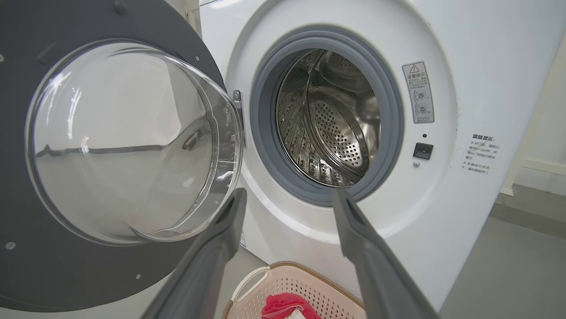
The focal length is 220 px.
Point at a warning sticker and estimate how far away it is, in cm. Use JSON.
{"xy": [413, 70], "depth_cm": 29.1}
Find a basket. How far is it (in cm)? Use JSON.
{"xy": [288, 277], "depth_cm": 52.8}
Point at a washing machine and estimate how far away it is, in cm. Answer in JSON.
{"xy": [366, 96], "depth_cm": 65.6}
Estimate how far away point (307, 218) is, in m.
0.513
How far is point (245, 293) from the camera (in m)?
0.460
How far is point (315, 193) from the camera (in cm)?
48.3
